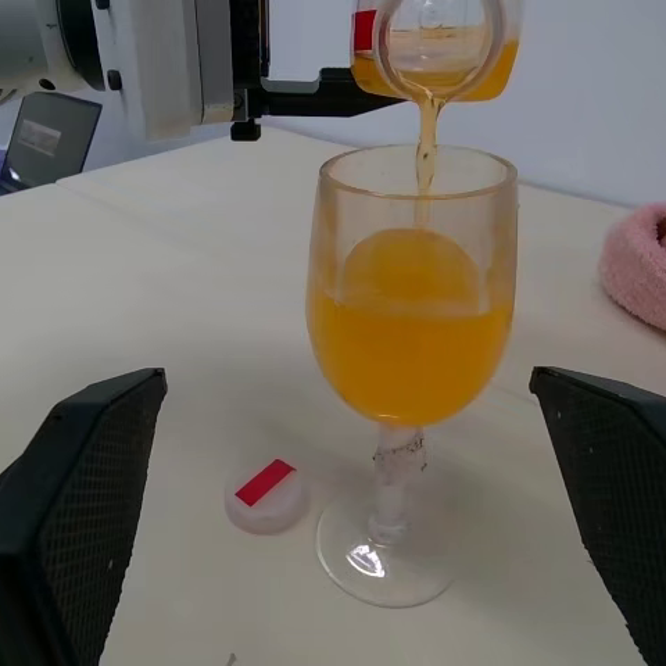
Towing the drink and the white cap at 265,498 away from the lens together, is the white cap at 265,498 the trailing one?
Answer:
no
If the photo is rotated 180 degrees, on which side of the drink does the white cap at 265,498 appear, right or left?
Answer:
right
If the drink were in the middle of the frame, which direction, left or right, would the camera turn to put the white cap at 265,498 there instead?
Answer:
left
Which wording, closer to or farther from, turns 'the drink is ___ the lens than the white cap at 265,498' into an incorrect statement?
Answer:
farther from
